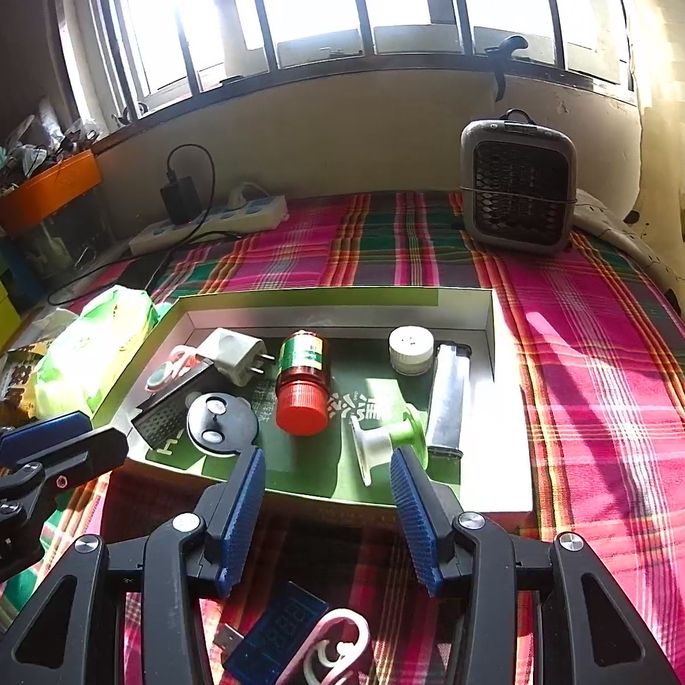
**Question:** To push the white plug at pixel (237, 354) closer to the white cap at pixel (410, 343), which way in the camera image should the gripper shove it, right or left?
**Answer:** right

**Question:** If a grasp were aimed at the exact centre of this view, on which side of the white plug would the gripper close, left or right?
**Answer:** right

